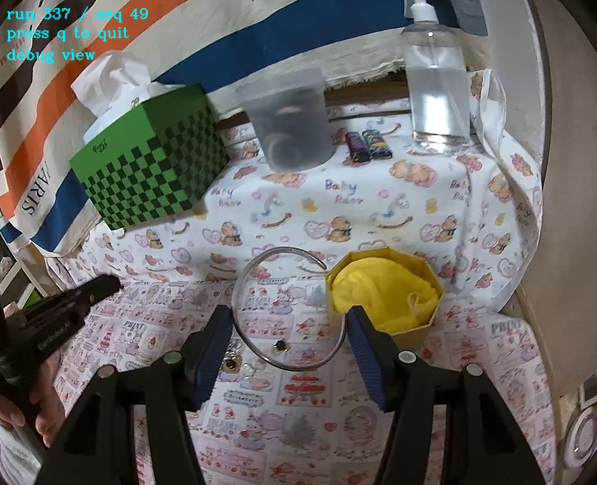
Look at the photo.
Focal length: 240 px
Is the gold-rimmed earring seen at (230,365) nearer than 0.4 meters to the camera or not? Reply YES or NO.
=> YES
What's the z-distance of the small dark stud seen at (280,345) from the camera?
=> 0.247 meters
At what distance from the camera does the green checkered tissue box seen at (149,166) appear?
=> 0.211 meters
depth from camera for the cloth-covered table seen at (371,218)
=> 0.243 meters
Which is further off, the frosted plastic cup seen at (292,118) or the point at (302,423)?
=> the frosted plastic cup seen at (292,118)
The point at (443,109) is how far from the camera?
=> 0.200 meters
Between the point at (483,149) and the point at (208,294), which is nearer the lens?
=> the point at (483,149)
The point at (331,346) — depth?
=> 0.233 meters
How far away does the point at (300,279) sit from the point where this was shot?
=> 0.319 meters
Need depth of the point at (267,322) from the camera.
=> 0.277 meters
